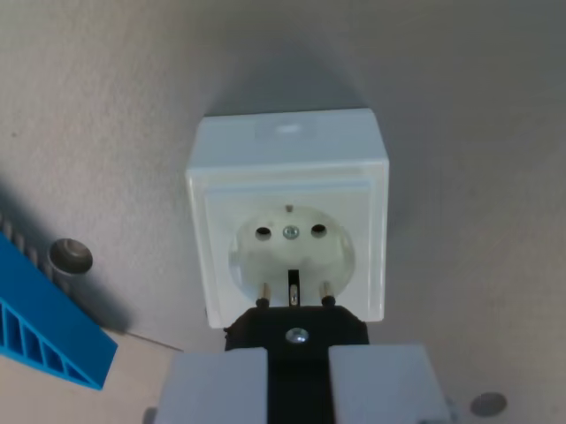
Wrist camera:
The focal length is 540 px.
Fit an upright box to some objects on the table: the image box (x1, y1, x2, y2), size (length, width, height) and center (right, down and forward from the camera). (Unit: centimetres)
1. white power socket: [187, 109, 388, 328]; [5.9, 5.9, 5.0]; [0.3, 0.0, 19.0] cm

